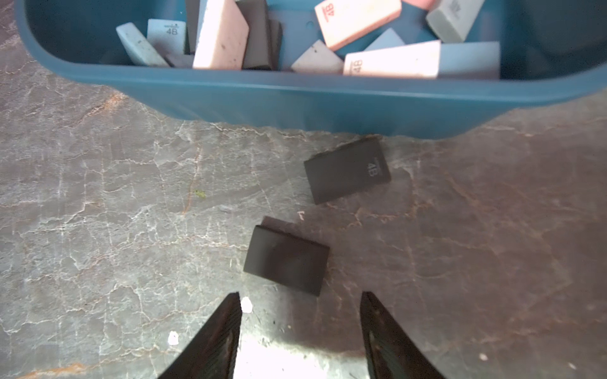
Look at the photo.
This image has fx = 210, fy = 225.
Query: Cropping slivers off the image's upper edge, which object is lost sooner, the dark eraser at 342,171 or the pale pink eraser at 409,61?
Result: The pale pink eraser.
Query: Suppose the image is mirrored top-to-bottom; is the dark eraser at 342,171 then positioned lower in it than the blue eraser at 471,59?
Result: No.
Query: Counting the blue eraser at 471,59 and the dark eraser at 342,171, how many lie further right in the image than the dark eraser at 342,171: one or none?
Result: One.
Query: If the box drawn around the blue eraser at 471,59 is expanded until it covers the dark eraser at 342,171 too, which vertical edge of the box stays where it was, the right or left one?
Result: Right.
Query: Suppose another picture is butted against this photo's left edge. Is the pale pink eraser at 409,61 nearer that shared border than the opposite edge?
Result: No.
